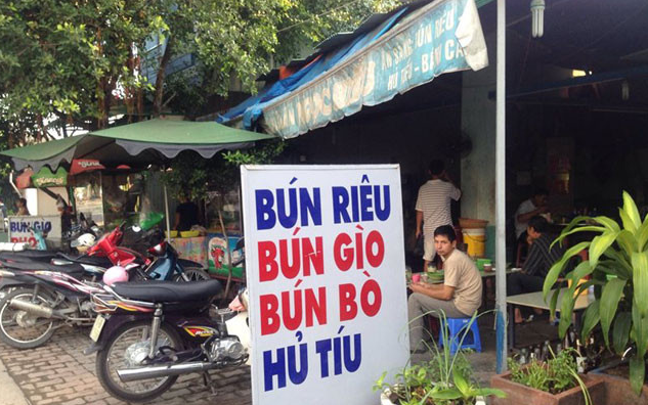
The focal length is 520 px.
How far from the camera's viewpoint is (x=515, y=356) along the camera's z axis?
3.82m

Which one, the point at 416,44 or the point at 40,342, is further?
the point at 40,342

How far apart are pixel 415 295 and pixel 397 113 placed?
6.08 meters

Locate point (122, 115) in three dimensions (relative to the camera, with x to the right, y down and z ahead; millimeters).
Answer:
(-4151, -1802, 10730)

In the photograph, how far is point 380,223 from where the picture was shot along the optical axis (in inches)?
128

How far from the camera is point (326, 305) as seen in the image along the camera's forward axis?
3.02 m

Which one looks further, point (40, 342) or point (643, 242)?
point (40, 342)

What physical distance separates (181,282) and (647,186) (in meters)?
8.68

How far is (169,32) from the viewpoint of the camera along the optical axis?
8505 millimetres

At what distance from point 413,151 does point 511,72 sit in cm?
354

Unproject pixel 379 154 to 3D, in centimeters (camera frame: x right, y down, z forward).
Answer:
(116, -100, 1095)

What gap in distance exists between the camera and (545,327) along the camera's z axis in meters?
5.59

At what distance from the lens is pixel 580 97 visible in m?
8.29

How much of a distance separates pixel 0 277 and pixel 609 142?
33.3ft

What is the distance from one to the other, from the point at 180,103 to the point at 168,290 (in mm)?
7836

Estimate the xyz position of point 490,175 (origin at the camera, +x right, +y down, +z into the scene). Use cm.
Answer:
(206, -34, 646)

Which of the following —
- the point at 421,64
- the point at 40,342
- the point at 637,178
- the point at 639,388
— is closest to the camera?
the point at 639,388

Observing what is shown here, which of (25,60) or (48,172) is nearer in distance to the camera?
(25,60)

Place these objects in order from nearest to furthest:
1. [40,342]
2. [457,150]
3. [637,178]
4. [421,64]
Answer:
[421,64] → [40,342] → [457,150] → [637,178]

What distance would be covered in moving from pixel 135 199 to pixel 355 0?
632cm

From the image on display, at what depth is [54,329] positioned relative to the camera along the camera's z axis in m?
5.77

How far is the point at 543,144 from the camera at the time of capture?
31.1 ft

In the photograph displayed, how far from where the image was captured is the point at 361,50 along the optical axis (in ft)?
14.5
